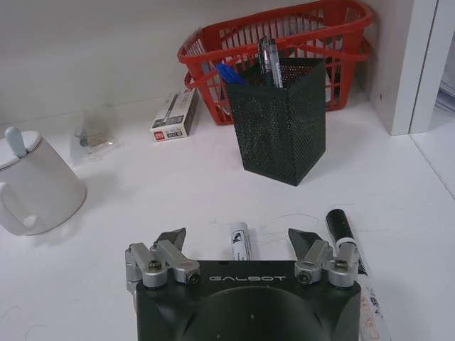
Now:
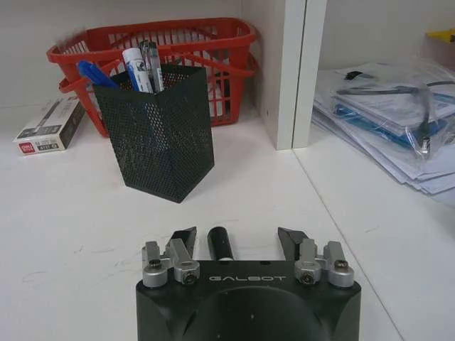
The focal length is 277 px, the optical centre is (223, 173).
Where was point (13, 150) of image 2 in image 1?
[148, 137]
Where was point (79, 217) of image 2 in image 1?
[209, 194]
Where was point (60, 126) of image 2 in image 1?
[182, 116]
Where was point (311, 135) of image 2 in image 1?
[433, 119]
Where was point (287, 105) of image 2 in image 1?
[408, 89]
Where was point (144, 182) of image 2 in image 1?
[262, 166]
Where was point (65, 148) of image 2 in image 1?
[187, 135]
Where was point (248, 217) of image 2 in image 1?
[364, 201]
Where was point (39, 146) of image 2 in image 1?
[168, 134]
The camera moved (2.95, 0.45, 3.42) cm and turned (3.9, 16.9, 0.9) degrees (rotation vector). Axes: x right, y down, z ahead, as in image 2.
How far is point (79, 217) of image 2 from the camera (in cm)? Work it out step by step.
Same point in image 1: (209, 194)
Lens distortion: small
Without the rotation = (209, 194) rotated by (-3.9, -16.9, -0.9) degrees = (123, 216)
Disparity in x = 123 - 79 = 44 px
Pixels from centre = 123 - 223 = -100 px
Depth = (focal length * move right - pixels from centre * move ahead) / disparity = (277 * 2.95 - (-100) * 3.42) / 44 = (817.15 - (-342)) / 44 = 1159.15 / 44 = 26.3 cm
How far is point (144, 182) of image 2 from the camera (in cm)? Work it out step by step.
Same point in image 1: (262, 166)
Lens distortion: small
Without the rotation = (262, 166) rotated by (-3.9, -16.9, -0.9) degrees = (180, 185)
Disparity in x = 180 - 144 = 36 px
Pixels from centre = 180 - 223 = -43 px
Depth = (focal length * move right - pixels from centre * move ahead) / disparity = (277 * 2.95 - (-43) * 3.42) / 36 = (817.15 - (-147.06)) / 36 = 964.21 / 36 = 26.8 cm
